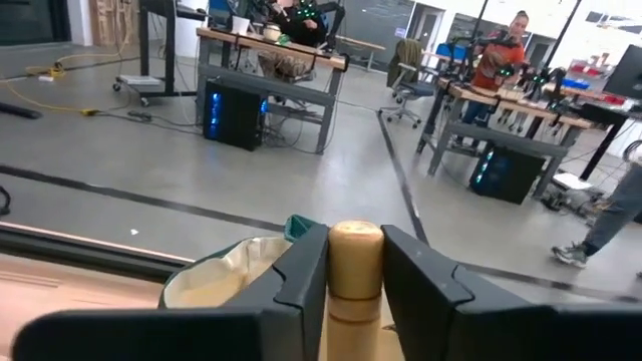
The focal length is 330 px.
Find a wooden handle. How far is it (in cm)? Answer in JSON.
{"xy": [355, 277], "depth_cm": 9.1}
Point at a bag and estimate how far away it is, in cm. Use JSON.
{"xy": [206, 284], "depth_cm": 19.3}
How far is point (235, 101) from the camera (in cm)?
268.2
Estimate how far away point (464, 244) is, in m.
2.281
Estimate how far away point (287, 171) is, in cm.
262.5
